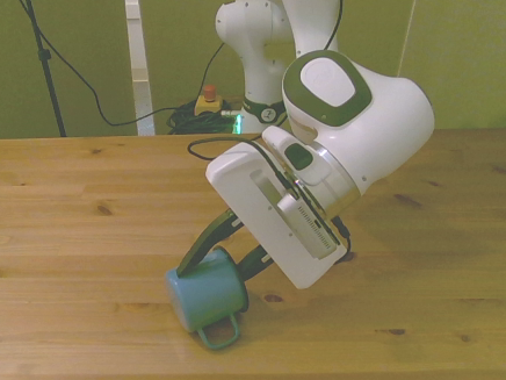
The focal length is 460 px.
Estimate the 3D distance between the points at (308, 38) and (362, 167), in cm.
26.0
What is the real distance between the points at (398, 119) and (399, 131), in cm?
1.4
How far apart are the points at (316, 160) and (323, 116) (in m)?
0.055
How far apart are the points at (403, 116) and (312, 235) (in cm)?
16.8
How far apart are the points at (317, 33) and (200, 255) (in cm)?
37.4
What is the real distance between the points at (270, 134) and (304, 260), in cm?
16.1
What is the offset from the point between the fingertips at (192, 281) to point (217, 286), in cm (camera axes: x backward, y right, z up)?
0.4, 3.1, -0.4
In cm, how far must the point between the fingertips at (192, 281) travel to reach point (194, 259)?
3.7
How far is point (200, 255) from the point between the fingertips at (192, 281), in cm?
4.2
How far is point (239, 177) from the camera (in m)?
0.506
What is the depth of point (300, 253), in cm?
54.6
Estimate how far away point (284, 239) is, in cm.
53.7
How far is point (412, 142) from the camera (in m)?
0.503
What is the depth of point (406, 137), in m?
0.499
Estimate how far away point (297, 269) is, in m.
0.551
